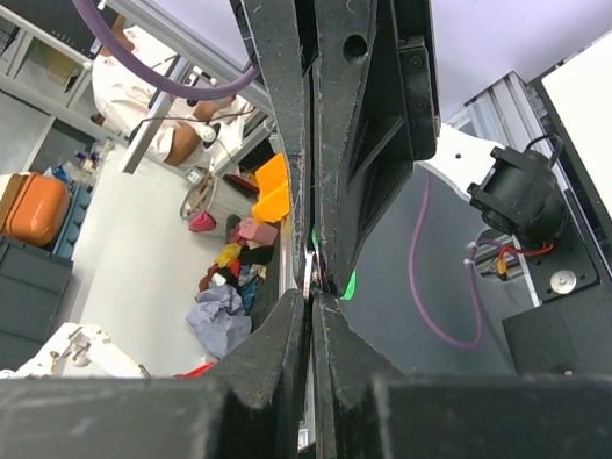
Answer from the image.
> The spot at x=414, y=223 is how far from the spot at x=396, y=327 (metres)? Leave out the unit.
0.178
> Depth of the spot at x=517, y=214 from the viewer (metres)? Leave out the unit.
0.481
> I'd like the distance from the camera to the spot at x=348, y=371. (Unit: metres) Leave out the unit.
0.080
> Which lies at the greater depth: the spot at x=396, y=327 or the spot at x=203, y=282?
spot at x=203, y=282
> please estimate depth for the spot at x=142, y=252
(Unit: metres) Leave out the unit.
2.500
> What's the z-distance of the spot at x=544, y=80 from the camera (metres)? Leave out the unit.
0.682
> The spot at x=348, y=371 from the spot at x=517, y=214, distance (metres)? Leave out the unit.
0.458
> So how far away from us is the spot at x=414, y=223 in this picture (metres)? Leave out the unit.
0.768
